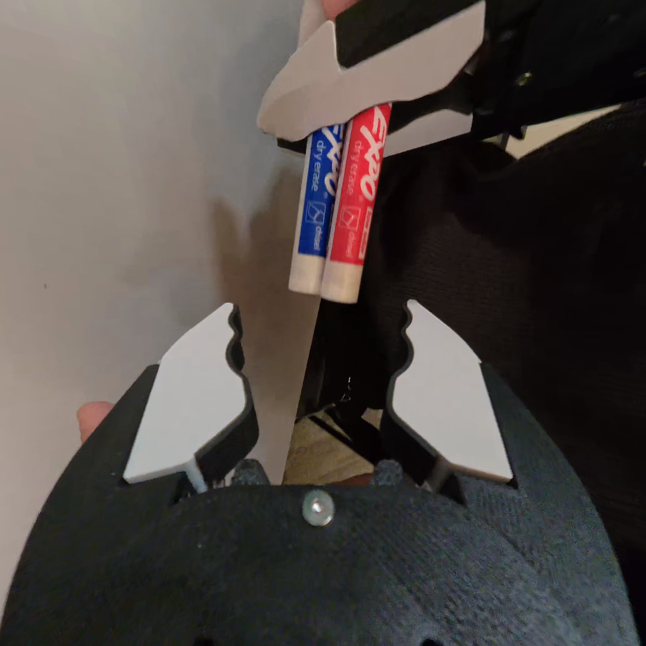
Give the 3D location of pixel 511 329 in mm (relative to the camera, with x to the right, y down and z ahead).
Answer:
(159, 6, 229)

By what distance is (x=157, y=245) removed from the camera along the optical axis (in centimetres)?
14.5

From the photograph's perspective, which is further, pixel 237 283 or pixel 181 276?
pixel 237 283

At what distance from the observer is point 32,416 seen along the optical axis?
127 millimetres

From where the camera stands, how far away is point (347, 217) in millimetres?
117

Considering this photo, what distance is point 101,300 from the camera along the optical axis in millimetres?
134

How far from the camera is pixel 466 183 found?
0.28m

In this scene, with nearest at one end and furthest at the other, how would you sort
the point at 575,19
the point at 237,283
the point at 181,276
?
1. the point at 575,19
2. the point at 181,276
3. the point at 237,283

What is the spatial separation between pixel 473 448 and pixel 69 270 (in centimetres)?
17.1

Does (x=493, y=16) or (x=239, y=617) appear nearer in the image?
(x=239, y=617)

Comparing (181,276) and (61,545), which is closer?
(61,545)

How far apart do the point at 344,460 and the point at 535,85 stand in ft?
6.10

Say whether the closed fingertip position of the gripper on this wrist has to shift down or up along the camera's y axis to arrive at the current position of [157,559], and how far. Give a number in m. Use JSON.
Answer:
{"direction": "down", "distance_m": 0.047}

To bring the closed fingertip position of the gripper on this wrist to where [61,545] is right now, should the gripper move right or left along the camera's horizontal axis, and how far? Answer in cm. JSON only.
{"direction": "left", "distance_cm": 4.5}

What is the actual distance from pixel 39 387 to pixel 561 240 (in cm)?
33.4

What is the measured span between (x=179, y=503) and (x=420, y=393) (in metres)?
0.06

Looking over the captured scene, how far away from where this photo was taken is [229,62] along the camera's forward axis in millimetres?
147

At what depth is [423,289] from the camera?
28.6 cm

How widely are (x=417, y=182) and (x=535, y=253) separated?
144 mm

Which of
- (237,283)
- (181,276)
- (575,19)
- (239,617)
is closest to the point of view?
(239,617)

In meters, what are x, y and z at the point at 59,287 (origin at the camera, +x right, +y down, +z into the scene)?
(-0.119, -0.016, 0.122)

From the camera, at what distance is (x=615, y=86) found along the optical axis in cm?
9.7

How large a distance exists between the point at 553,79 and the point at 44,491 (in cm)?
28.0

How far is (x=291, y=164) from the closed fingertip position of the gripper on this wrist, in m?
0.11

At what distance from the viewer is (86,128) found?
4.57 inches

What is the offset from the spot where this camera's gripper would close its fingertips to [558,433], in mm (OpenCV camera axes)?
(175, 90, 55)

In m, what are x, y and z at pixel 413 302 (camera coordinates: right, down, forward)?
(0.041, -0.009, 0.123)
